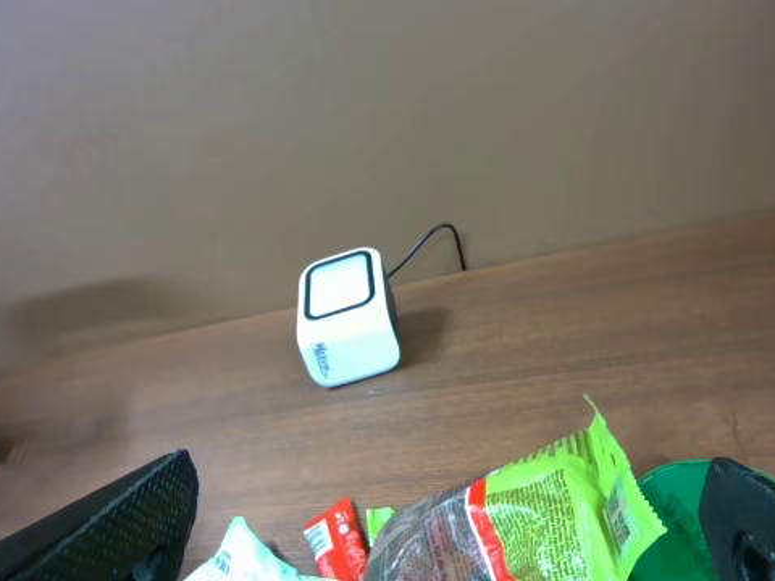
The red-and-white packet near (333, 526) sideways from the fingers: how far?
7.5 cm to the left
Find the distance between the red-and-white packet near (333, 526) and the camera.
33.5 cm
According to the camera on the gripper, do we move up or down to point at the red-and-white packet near (333, 526)?
down
